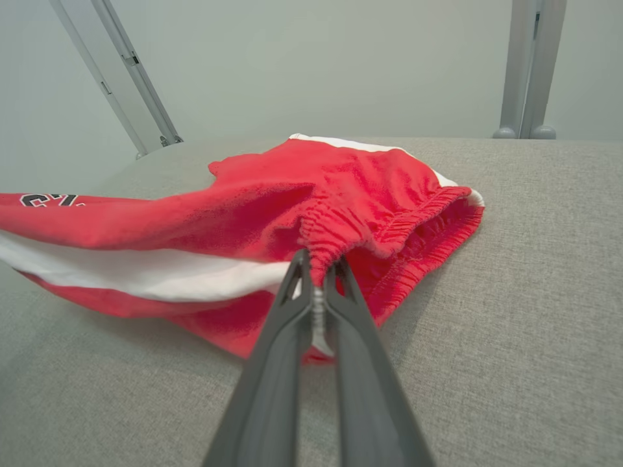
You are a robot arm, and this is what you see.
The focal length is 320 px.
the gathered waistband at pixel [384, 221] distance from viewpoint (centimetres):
19.4
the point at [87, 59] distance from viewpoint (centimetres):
83.7
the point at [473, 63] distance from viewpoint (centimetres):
56.5
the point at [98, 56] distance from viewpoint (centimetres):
86.2
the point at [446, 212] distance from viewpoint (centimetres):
22.7
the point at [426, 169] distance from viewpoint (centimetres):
24.7
